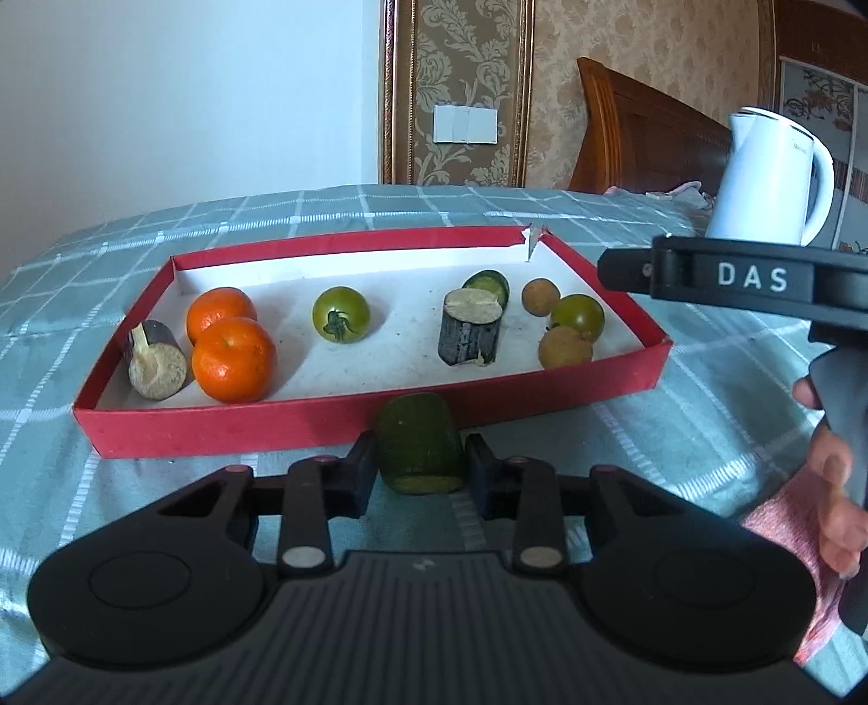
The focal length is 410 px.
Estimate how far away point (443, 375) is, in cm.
22.1
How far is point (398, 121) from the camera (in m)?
0.748
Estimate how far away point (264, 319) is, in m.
0.258
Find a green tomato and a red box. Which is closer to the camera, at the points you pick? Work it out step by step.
Green tomato: at (342, 314), depth ~ 22.1 cm
Red box: at (197, 427), depth ~ 14.9 cm
Compare the depths: 14.9 < 22.1
Closer to the camera: red box
